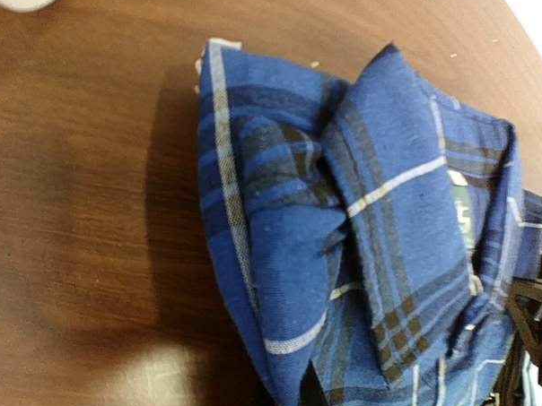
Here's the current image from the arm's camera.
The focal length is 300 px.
- the plaid cloth located at (x=367, y=220) depth estimate: 9.3 cm
- closer one (the spot at pixel (x=438, y=317), the spot at pixel (x=528, y=277)): the spot at pixel (x=438, y=317)
- the spot at pixel (x=422, y=50) depth (from camera): 17.1 cm
- Euclidean distance the plaid cloth located at (x=367, y=220) to the spot at pixel (x=244, y=370): 8.9 cm
- the spot at pixel (x=257, y=25) observed depth: 12.2 cm
